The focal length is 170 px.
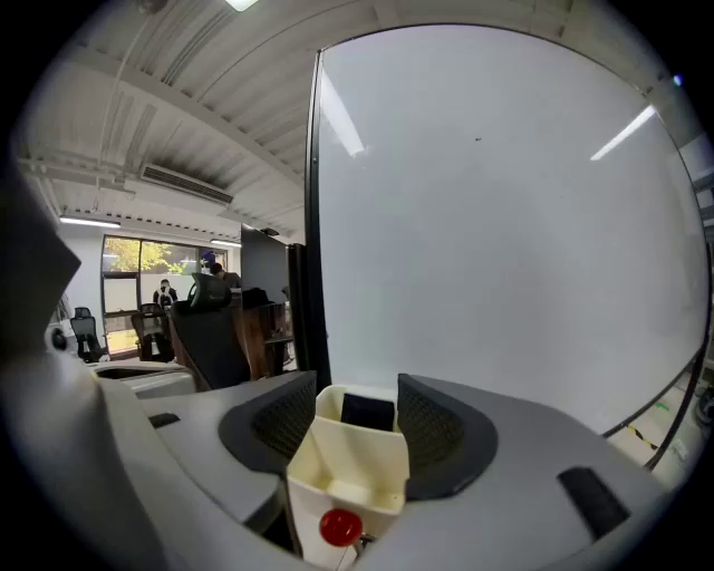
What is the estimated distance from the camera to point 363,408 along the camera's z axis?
143mm

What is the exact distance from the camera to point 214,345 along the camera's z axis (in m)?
0.714

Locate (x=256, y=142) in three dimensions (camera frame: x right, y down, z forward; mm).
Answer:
(-1841, -2583, 2213)

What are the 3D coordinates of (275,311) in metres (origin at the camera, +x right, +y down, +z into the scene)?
(-1.348, 0.431, 2.554)

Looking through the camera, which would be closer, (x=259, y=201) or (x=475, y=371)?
(x=475, y=371)

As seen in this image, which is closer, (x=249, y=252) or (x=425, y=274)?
(x=425, y=274)

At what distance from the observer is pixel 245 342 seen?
179.2 cm

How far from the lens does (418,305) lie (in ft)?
0.492

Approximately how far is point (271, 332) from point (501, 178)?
9.328 feet

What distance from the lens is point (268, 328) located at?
2322 millimetres

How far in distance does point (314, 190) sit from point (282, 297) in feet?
7.936

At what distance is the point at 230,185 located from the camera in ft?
10.413

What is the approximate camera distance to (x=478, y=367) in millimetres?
128

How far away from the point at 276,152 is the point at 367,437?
13.381 feet

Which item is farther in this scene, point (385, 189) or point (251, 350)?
point (251, 350)

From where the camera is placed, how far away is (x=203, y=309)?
2.197 feet

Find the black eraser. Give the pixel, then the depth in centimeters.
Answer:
(368, 410), 14.0 centimeters

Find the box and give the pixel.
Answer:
(347,463)

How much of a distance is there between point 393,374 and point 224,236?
6881 millimetres
